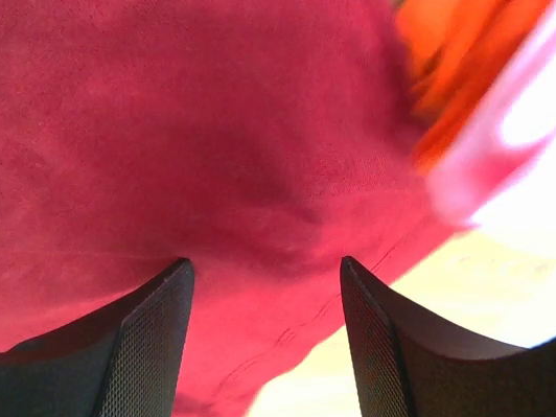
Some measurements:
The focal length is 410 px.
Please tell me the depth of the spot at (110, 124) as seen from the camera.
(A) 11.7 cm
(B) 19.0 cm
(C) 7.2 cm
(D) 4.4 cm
A
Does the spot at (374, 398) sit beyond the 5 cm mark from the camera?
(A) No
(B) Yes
B
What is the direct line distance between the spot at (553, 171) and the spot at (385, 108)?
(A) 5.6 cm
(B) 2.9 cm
A
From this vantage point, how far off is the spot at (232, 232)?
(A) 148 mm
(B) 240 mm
A
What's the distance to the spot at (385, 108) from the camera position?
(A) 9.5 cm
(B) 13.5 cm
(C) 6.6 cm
B
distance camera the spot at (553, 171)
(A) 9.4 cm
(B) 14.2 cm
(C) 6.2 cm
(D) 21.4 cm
A
